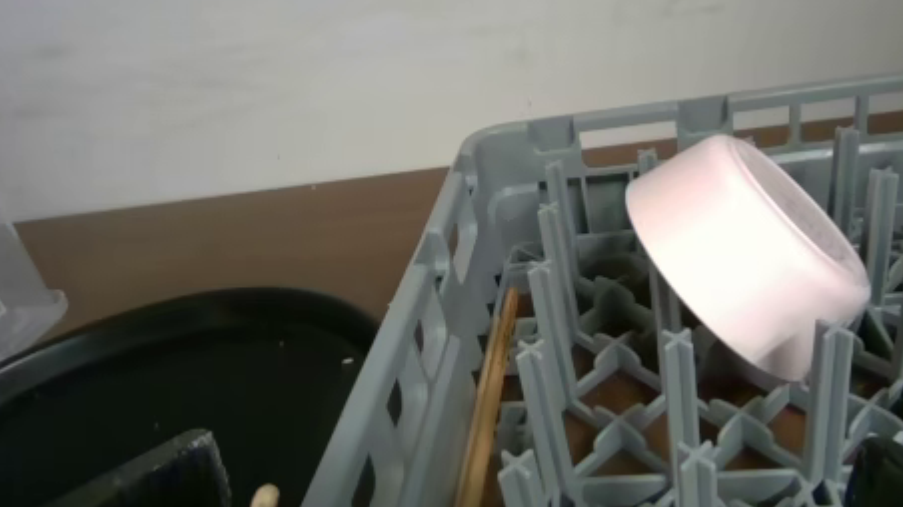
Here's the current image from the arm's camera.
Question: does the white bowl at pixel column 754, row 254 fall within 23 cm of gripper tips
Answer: Yep.

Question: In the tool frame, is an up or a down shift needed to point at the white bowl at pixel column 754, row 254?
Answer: Down.

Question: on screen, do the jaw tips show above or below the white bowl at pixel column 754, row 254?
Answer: Below.

